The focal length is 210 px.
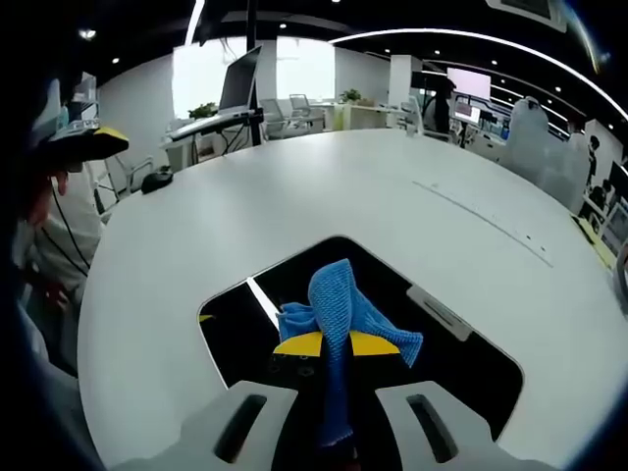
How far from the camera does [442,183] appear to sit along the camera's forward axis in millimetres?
351

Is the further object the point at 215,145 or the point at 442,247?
the point at 215,145

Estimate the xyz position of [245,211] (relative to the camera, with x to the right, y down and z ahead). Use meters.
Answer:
(-0.109, -0.039, 0.263)

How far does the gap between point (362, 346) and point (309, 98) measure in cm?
524.9

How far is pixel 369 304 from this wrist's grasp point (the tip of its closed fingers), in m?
0.021

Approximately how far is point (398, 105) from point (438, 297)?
21.009 feet

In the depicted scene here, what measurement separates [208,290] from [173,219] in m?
0.181

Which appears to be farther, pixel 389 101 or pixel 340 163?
pixel 389 101

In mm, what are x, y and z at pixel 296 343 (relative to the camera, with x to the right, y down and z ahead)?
(-14, 50, 90)

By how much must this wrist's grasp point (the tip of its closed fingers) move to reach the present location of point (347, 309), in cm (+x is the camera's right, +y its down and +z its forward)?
(0.1, -1.5, -1.2)

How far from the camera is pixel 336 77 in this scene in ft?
13.270

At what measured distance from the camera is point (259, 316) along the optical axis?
0.140m

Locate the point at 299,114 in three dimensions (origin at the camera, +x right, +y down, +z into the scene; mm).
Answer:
(-513, -2422, 3423)

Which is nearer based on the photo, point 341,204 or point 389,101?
point 341,204

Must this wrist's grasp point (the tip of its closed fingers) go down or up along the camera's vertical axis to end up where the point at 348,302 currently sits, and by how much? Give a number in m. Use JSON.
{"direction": "up", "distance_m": 0.018}

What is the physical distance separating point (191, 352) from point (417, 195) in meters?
0.345

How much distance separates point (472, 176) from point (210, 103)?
9.970 ft

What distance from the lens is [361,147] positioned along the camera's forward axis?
0.523 metres

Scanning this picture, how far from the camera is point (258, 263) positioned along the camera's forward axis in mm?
189

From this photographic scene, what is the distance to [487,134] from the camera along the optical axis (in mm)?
1658

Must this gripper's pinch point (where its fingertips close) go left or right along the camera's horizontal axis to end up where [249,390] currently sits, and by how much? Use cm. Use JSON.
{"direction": "left", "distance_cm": 3.7}

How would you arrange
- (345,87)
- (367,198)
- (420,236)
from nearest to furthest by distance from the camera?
(420,236), (367,198), (345,87)

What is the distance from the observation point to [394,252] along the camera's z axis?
20.1 cm

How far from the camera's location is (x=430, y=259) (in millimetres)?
192

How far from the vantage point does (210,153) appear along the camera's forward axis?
328.5 cm

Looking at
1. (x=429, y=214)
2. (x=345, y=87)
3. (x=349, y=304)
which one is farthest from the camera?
(x=345, y=87)

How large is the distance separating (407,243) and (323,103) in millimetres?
4748
